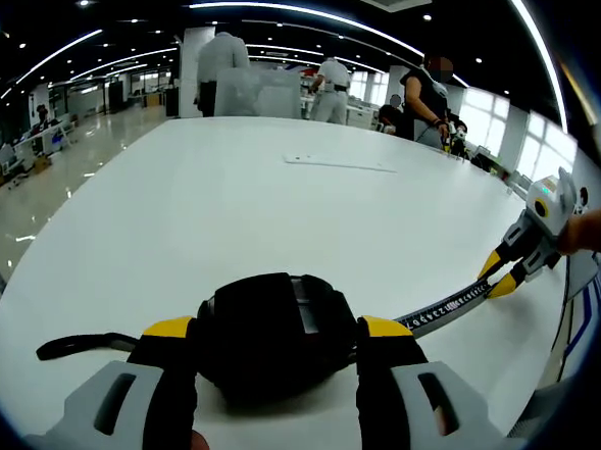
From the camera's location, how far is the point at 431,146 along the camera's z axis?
3.997 ft

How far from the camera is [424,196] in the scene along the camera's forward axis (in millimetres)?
448

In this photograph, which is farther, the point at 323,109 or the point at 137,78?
the point at 137,78

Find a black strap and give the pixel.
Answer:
(71, 345)

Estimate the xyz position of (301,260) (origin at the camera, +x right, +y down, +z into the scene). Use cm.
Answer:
(0.1, 3.8, 23.0)

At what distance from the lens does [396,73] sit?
16.026 feet

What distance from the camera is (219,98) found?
89.1cm

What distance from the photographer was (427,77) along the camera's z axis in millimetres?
1082

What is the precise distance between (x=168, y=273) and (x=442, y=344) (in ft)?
0.93

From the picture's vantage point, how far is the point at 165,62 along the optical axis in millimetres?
3316

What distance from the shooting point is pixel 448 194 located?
505 mm

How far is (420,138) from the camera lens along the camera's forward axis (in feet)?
3.92

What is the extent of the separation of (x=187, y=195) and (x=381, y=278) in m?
0.29

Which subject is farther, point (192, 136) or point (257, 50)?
point (257, 50)

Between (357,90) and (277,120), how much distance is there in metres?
6.42

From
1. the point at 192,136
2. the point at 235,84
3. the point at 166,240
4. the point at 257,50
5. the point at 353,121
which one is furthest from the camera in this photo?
the point at 257,50

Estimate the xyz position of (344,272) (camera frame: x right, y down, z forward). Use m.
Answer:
(0.048, 0.052, 0.226)

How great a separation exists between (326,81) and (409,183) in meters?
2.38
